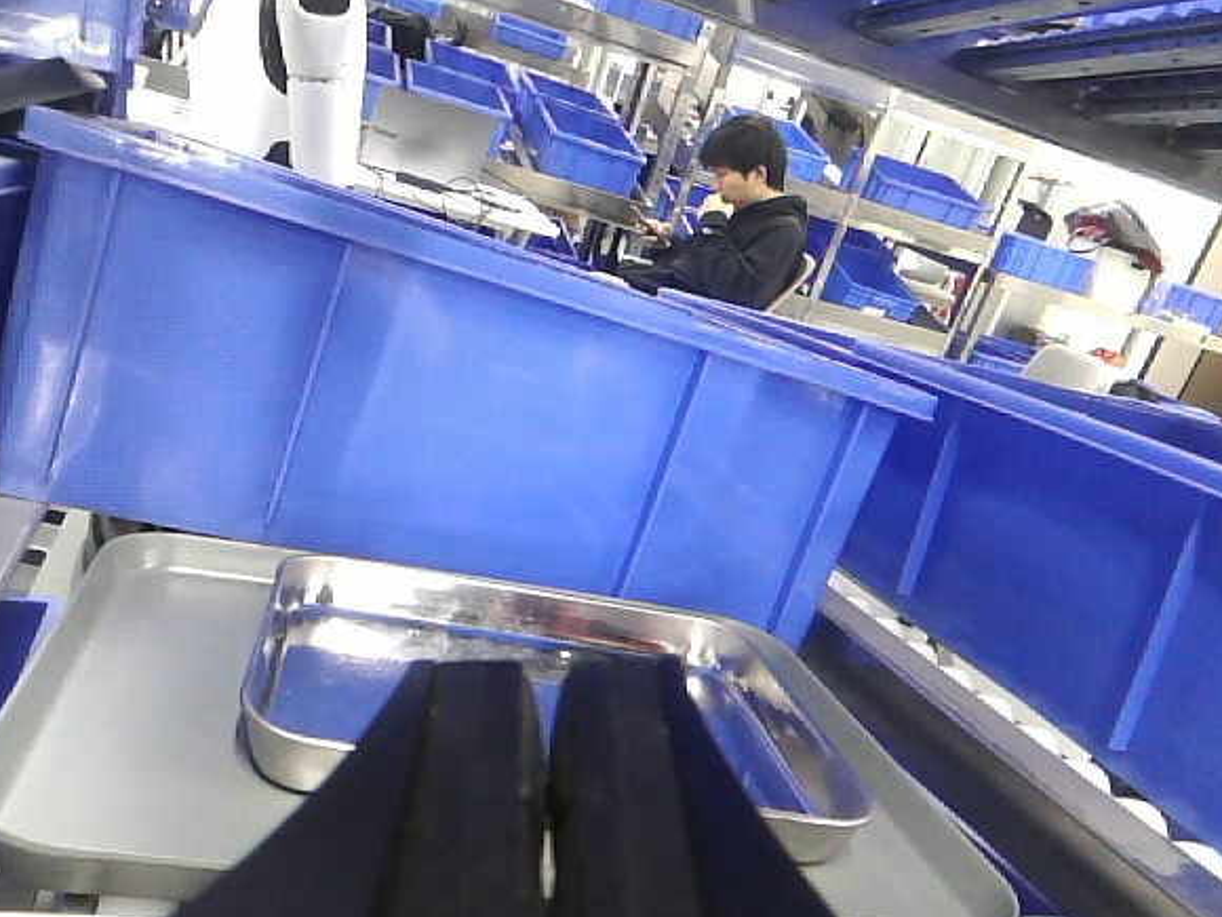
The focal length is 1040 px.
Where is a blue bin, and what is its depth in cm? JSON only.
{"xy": [258, 353], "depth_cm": 48.7}
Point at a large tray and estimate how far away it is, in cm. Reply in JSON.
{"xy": [114, 785], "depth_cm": 32.3}
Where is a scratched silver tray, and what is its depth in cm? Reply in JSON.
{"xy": [348, 625], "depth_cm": 45.5}
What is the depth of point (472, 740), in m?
0.095
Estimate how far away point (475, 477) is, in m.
0.532
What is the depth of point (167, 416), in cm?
48.6
